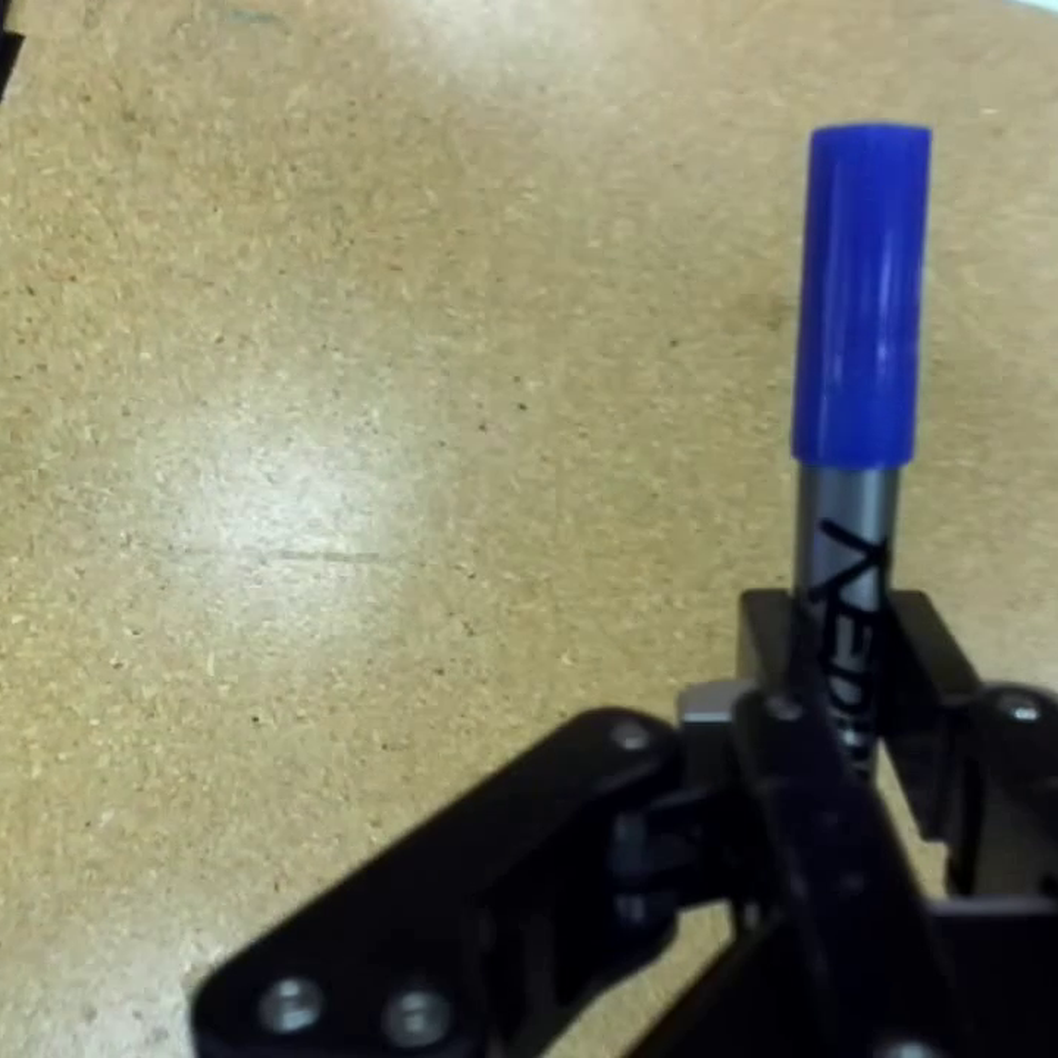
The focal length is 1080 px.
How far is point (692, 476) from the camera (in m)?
0.309
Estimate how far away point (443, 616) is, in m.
0.301
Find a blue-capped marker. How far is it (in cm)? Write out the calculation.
Location: (867, 185)
Edge pixels: (793, 442), (912, 450)
Size in pixels = sqrt((912 - 793)**2 + (450 - 442)**2) = 119 px
Real size ~ 1.8 cm
Depth = focal length * real size / size in pixels = 1080 * 1.8 / 119 = 16.3 cm
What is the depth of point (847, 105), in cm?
31.0
